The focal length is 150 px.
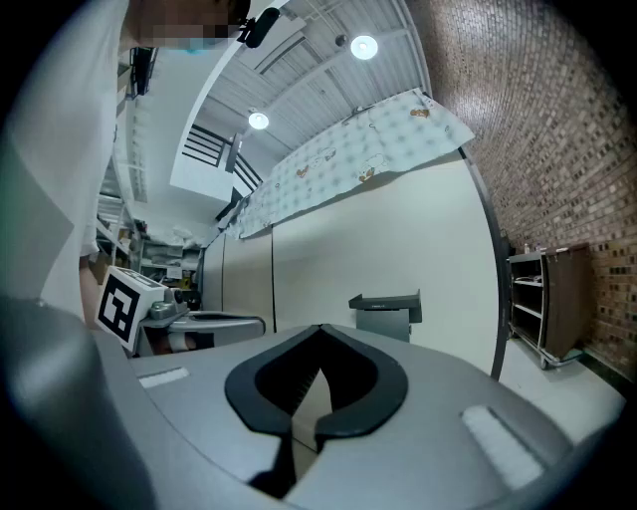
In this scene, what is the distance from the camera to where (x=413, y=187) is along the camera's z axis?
0.395m

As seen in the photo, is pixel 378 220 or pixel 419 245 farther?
pixel 378 220

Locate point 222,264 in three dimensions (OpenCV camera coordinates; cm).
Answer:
(-98.8, 11.5, 134.0)

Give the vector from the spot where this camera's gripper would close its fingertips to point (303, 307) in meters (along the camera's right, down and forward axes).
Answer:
(-0.070, 0.182, 0.515)

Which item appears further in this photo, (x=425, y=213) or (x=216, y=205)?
(x=216, y=205)

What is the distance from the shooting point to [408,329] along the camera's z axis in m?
0.285

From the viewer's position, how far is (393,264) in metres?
0.419

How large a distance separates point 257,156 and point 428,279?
4.673m

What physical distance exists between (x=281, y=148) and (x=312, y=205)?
4.513 metres

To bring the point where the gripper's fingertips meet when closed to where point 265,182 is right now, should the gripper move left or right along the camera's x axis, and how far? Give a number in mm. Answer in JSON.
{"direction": "left", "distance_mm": 369}

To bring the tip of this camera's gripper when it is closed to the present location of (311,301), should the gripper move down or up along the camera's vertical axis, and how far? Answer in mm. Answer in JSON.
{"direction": "down", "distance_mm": 145}

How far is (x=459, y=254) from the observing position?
12.19 inches

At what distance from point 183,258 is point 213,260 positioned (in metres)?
1.794

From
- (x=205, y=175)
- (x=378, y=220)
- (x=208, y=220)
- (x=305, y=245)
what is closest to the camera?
(x=378, y=220)

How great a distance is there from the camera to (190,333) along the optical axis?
0.342 feet

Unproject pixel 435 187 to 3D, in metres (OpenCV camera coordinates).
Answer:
(0.336, -0.191, 0.355)

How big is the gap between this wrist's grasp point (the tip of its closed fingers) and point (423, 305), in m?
0.392

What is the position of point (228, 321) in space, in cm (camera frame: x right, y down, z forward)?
(-9.9, 7.3, 13.7)

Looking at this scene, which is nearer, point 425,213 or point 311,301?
point 425,213

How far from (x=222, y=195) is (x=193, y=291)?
6.349 feet

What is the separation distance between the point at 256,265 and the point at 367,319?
762mm

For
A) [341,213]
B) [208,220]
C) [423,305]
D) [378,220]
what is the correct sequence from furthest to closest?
[208,220]
[341,213]
[378,220]
[423,305]

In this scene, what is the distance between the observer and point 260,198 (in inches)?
37.03

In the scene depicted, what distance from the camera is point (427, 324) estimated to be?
1.110 ft

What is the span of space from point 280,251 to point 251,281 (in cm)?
35.5

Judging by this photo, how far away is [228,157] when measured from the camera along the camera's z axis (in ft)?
8.582

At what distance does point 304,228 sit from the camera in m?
0.661
